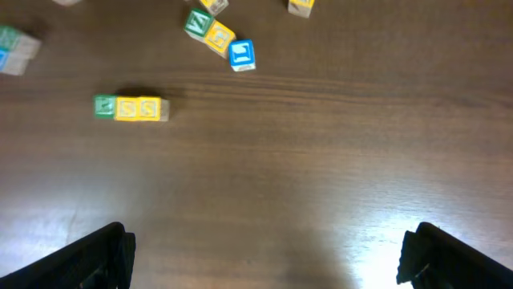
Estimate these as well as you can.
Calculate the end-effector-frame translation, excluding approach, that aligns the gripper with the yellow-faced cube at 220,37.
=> left 4.6 cm, up 5.7 cm
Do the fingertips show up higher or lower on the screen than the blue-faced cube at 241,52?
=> lower
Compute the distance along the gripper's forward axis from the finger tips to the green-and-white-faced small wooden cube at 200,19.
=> 29.7 cm
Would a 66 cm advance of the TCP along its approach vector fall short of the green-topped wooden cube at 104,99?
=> nope
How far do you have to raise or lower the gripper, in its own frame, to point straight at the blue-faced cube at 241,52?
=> up 3.9 cm
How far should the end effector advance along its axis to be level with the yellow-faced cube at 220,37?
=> 28.8 cm
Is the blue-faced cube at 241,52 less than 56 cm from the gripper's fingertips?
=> yep
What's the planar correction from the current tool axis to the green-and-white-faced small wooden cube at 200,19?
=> left 7.1 cm, up 7.8 cm
